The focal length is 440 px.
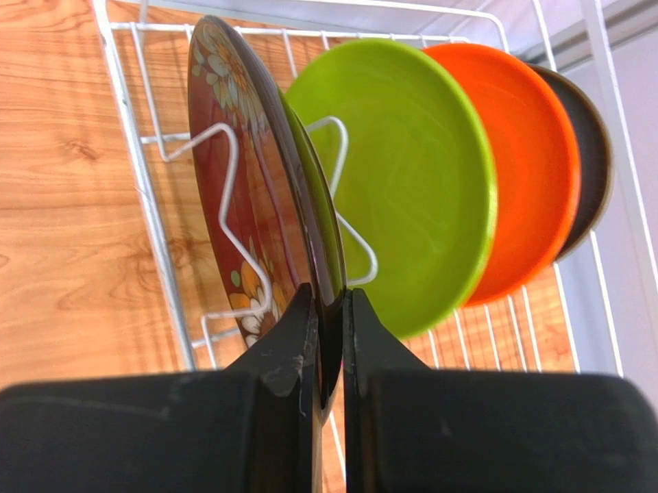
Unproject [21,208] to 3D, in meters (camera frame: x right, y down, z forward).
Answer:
(-0.153, -0.019, 0.220)

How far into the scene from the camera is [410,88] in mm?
193

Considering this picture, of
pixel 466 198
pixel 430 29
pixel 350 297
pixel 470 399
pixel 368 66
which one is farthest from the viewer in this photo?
pixel 430 29

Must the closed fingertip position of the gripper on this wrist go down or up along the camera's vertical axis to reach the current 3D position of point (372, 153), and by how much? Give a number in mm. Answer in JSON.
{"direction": "up", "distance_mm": 62}

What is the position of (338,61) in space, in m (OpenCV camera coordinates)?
(0.005, -0.090, 0.215)

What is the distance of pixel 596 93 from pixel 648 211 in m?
0.125

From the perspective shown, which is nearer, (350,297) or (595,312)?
(350,297)

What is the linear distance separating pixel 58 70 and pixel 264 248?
16.2 cm

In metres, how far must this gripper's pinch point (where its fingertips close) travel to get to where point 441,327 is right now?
0.221

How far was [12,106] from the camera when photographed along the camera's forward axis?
8.75 inches

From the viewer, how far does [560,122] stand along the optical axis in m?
0.206

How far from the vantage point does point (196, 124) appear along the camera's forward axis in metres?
0.205

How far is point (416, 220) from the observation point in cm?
19.9

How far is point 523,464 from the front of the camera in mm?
30

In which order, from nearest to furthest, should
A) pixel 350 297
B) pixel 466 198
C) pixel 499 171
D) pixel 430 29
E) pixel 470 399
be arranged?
pixel 470 399 < pixel 350 297 < pixel 466 198 < pixel 499 171 < pixel 430 29

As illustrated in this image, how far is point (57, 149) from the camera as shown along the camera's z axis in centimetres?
23.0

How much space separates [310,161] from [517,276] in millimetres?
154

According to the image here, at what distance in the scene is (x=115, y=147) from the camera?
0.244 m

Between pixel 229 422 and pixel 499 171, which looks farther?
pixel 499 171

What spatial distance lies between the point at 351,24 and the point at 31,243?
0.257 meters

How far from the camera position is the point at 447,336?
1.147 feet

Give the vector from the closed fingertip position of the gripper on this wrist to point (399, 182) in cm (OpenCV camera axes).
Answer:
(3.2, -4.6, 5.5)

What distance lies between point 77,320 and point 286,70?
0.200 meters

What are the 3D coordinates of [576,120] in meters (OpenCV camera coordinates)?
(0.142, -0.072, 0.249)

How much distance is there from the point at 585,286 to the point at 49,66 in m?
0.467

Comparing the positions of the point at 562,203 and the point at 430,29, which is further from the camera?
the point at 430,29

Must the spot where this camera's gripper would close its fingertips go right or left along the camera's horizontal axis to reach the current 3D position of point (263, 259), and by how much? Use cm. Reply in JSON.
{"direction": "left", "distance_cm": 2.8}
